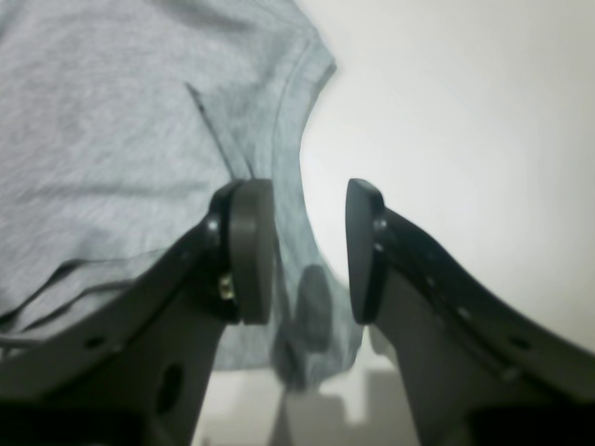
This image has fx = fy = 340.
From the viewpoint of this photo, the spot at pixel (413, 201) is 209 mm away.
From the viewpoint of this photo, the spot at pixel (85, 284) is 217 mm away.
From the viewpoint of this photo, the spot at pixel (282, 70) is 238 mm away.
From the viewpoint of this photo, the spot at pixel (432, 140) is 217 mm away.
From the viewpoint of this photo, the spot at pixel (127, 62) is 254 mm away.
